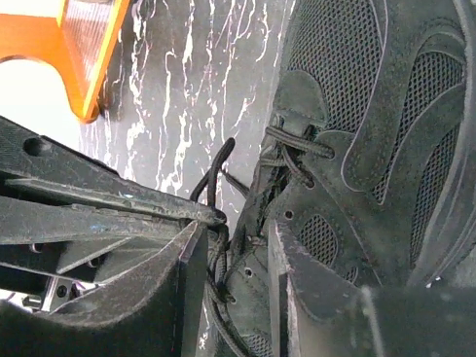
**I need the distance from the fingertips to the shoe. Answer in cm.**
6.1

